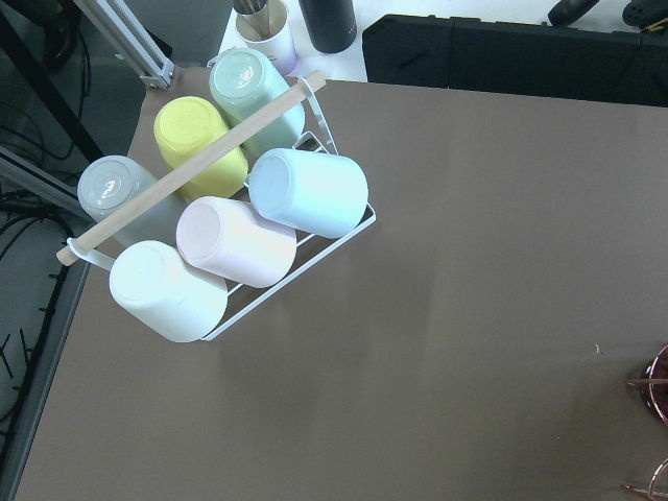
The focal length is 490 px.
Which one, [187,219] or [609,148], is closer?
[187,219]

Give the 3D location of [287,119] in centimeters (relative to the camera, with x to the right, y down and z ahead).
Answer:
(-4.3, -12.3, 44.7)

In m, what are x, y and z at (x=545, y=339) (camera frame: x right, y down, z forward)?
(0.200, 0.082, 0.460)

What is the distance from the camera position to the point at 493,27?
0.51 m

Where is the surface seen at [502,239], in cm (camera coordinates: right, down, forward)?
(17.1, -1.4, 49.4)

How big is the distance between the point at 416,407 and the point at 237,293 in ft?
0.72

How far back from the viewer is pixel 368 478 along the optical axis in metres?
0.45

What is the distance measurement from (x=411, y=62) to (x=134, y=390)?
490mm

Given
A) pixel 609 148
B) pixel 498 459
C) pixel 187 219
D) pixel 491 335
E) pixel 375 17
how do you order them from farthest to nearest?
1. pixel 375 17
2. pixel 609 148
3. pixel 491 335
4. pixel 498 459
5. pixel 187 219

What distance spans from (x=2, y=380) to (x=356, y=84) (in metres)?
1.35

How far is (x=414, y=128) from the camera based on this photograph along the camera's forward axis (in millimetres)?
545

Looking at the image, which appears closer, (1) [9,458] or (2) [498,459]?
(2) [498,459]

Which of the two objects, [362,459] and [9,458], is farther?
[9,458]

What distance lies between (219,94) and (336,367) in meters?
0.28

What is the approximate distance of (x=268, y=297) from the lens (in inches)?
20.43

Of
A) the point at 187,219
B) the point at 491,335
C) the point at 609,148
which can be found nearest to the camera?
the point at 187,219

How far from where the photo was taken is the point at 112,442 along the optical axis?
50.4 centimetres

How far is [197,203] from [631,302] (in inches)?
15.92

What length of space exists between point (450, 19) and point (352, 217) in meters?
0.27

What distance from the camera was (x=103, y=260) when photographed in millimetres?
407

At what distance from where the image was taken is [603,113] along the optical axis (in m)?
0.51

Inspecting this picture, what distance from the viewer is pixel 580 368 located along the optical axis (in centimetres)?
44.8

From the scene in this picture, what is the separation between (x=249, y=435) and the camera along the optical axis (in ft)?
1.58
